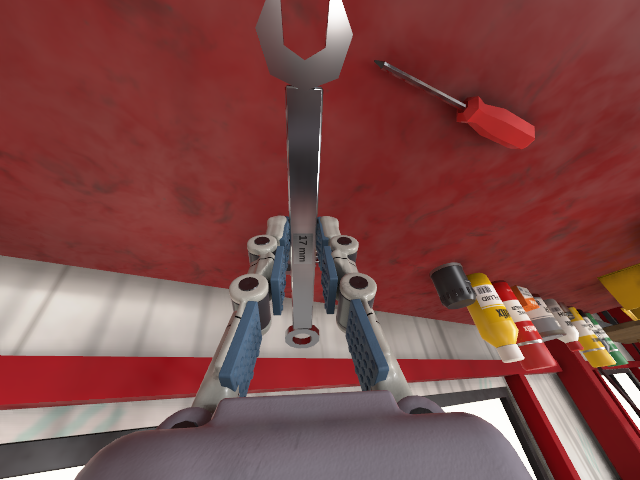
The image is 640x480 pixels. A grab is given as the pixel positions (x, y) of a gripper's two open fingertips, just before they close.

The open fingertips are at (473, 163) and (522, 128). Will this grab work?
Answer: No

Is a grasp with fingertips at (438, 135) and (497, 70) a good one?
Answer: Yes

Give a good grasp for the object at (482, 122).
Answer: [[442, 124], [479, 77]]

